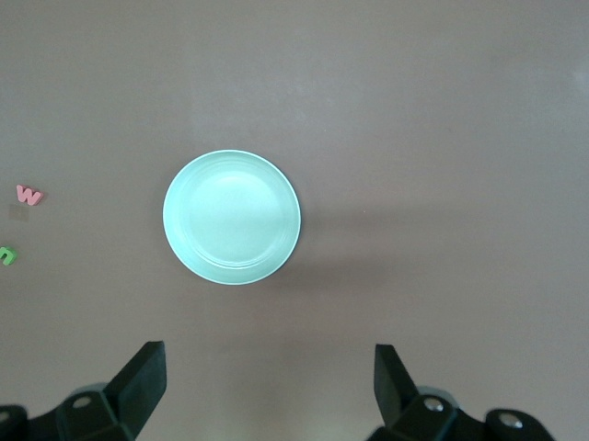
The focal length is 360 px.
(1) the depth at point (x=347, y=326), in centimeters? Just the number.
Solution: 57
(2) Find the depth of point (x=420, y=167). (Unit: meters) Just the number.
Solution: 0.52
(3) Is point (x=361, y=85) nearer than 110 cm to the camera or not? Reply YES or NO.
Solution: YES
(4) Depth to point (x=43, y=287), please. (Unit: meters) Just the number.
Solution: 0.56
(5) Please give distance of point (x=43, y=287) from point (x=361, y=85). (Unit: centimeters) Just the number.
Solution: 58
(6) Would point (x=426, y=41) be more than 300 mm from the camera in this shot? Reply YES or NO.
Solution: YES
